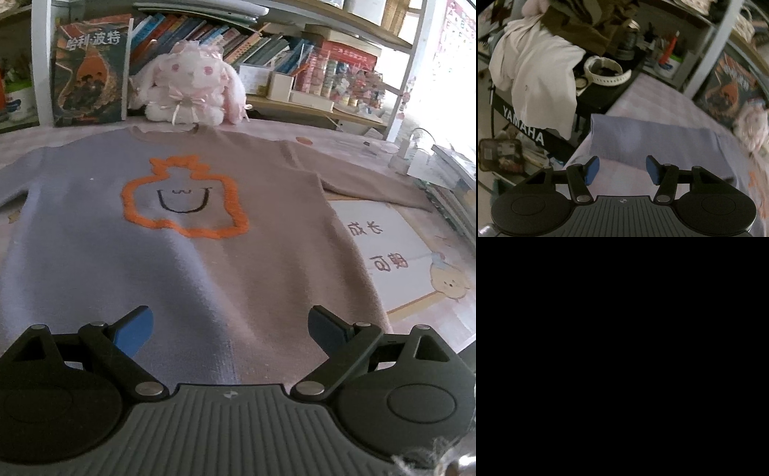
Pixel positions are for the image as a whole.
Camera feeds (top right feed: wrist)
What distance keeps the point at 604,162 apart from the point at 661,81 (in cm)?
38.8

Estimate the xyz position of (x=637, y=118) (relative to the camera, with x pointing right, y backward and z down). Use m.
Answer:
(0.025, -0.259, -0.014)

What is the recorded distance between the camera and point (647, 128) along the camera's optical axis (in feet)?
0.806

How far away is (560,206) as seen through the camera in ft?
0.164

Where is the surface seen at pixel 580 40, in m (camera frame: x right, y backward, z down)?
(-0.092, -0.237, -0.182)

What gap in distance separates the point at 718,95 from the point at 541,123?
1.725ft

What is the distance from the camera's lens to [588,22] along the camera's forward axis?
22.1 cm

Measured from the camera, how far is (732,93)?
35.6 cm

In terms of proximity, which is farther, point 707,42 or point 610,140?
point 707,42

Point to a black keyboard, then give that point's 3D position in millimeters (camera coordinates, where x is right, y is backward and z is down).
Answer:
(532, 135), at (-467, -584, 48)

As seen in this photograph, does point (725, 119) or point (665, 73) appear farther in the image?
point (665, 73)

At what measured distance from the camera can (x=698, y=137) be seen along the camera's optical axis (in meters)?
0.293

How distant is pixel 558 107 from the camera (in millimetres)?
221

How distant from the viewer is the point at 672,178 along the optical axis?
0.259 feet

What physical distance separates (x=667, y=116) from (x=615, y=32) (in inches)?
9.18

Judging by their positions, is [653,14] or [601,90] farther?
[653,14]

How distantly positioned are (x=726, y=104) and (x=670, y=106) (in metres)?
0.243

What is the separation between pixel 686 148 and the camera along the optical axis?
249mm
